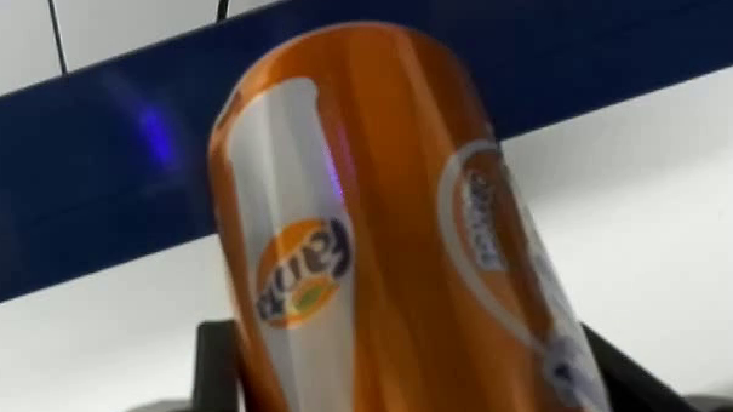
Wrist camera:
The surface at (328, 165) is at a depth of 151 mm.
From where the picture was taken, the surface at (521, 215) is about 159 mm away.
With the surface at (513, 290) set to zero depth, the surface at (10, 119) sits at 110 mm.
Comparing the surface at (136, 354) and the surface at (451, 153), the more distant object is the surface at (136, 354).
